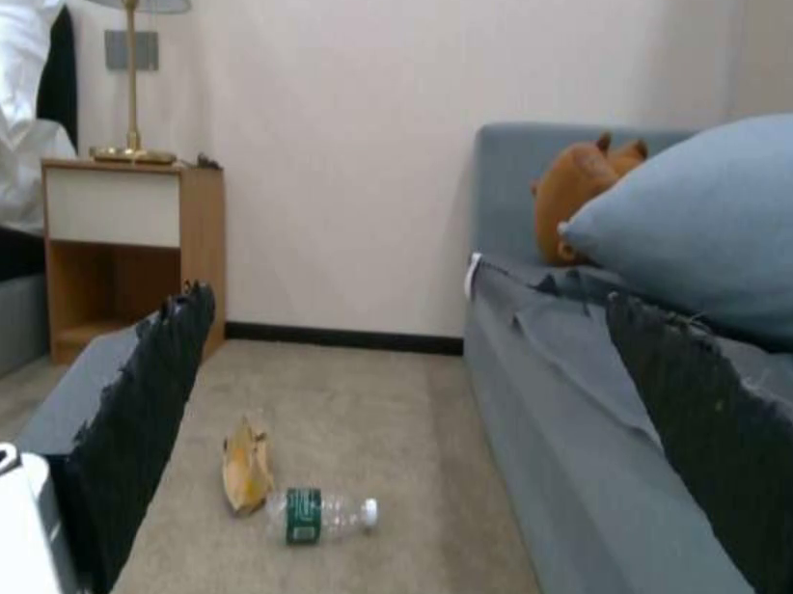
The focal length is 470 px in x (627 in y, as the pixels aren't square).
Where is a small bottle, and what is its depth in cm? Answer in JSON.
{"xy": [305, 517], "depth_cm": 74.3}
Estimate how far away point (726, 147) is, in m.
0.60
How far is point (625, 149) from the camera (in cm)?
119.0
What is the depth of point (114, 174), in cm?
124.8
